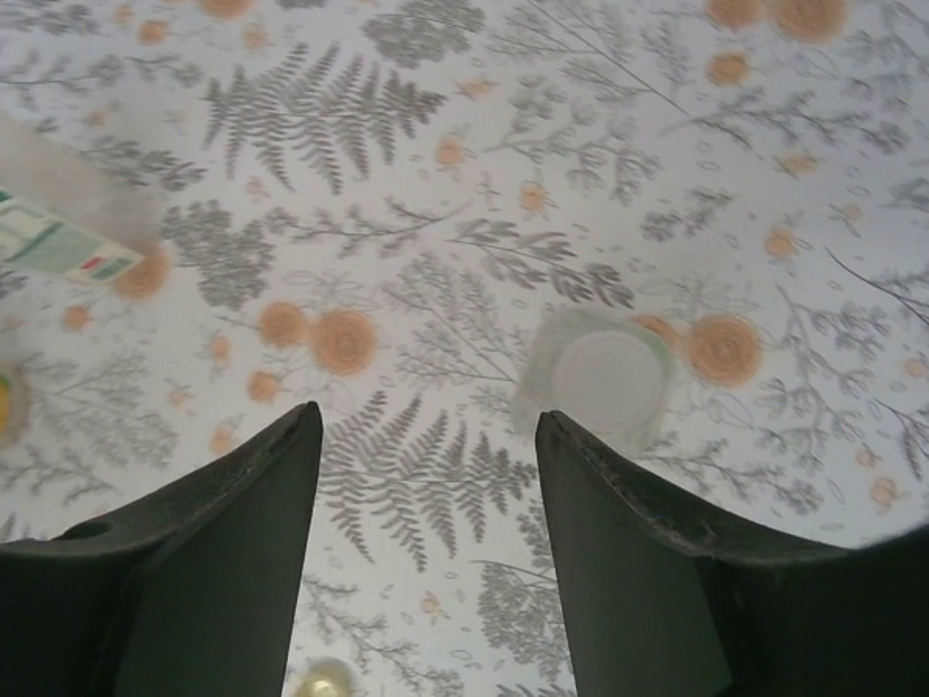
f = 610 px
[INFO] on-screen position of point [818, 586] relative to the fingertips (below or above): below
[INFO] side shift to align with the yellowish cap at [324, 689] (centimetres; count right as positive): -6
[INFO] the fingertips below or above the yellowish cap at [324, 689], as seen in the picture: above
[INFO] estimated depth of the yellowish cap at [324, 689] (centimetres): 35
